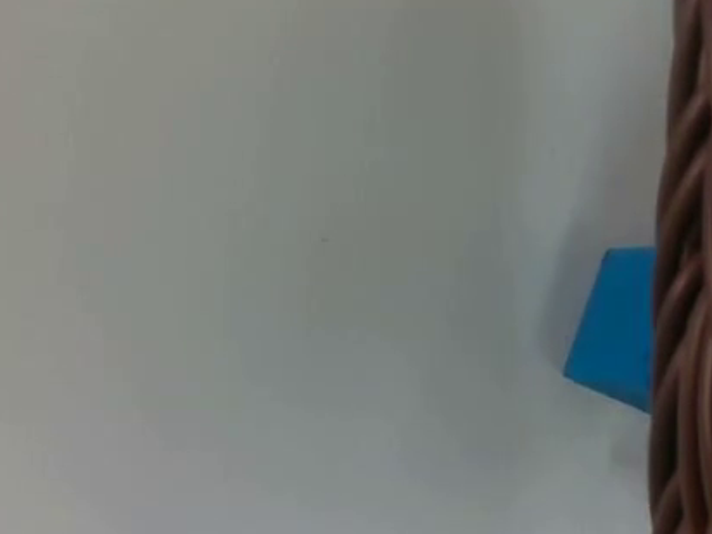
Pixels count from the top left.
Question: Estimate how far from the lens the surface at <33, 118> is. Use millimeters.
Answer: 314 millimeters.

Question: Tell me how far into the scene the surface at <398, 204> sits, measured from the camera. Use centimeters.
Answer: 35.6 centimeters.

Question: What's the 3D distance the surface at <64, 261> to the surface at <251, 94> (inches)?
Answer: 3.1 inches.

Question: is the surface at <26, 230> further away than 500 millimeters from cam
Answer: Nope.

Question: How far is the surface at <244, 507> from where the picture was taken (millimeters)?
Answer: 335 millimeters.

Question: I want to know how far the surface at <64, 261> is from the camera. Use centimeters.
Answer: 31.7 centimeters.

